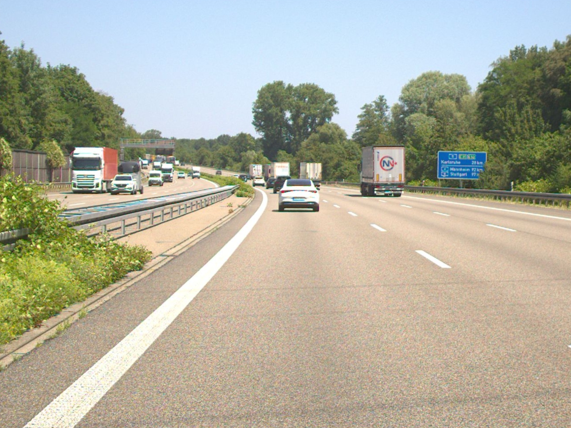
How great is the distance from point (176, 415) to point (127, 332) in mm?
4929

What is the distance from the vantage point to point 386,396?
10655 millimetres

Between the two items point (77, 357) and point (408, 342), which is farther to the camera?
point (408, 342)

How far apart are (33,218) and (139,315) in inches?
206

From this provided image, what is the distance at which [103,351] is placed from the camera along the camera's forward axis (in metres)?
13.1

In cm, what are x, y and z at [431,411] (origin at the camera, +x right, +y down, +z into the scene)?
(95, 127, 985)

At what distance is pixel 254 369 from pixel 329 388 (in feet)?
3.73

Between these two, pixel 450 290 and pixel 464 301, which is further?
pixel 450 290

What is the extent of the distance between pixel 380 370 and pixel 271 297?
7.22 meters

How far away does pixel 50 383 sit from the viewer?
11.1m

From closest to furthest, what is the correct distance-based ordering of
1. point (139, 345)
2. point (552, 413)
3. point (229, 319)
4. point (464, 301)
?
point (552, 413) < point (139, 345) < point (229, 319) < point (464, 301)

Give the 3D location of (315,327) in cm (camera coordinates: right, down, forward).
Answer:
(29, 112, 1515)

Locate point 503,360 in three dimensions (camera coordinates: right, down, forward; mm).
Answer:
(1808, 1208, 12582)

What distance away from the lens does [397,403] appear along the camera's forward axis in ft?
33.4

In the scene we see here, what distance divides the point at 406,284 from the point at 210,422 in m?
11.9

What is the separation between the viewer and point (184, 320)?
15.9m

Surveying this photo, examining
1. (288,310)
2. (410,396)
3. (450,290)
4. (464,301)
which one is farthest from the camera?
(450,290)

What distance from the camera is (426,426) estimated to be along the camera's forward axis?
9.31 meters

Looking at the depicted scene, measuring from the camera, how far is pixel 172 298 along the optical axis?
1864 cm

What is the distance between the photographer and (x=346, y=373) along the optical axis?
38.8 feet

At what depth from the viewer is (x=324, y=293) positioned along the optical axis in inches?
776

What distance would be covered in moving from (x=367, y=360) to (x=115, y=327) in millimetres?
3572

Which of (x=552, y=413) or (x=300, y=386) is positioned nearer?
(x=552, y=413)
